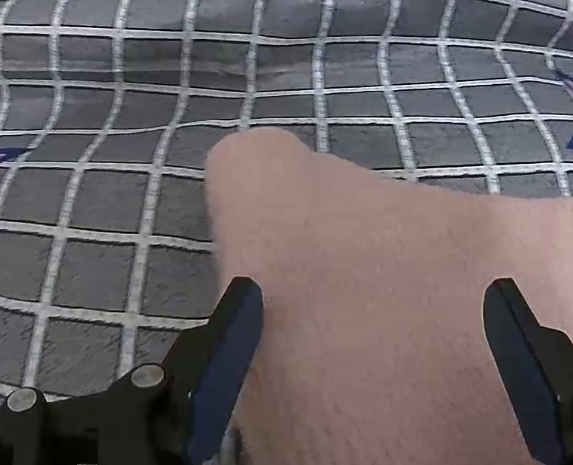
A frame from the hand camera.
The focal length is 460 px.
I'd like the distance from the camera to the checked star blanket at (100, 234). 20.0cm
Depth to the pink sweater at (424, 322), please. 13.0cm
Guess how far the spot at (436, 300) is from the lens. 13.5cm
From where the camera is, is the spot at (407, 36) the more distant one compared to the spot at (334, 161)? yes
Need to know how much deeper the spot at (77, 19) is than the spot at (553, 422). 16.5cm
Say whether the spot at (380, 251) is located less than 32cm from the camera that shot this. yes
